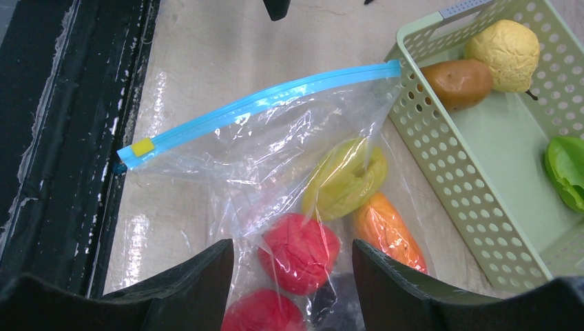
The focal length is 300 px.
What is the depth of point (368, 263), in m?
0.117
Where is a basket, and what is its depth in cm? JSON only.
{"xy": [518, 203], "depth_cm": 35.3}
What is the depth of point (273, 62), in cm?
33.9
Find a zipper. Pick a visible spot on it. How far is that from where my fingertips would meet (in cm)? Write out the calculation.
Where the fingertips would meet: at (292, 243), depth ≈ 14.6 cm
Zipper: at (136, 153), depth ≈ 21.8 cm
Forward = object depth - fingertip depth = 21.8 - 14.6 = 7.2 cm
Right of the fingertips ≈ -11.6 cm
Down from the fingertips ≈ -4.8 cm
Distance = √(forward² + right² + down²) = √(7.2² + (-11.6)² + (-4.8)²) = 14.5 cm
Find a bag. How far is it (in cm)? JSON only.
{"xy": [284, 160], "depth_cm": 24.4}
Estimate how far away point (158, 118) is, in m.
0.298
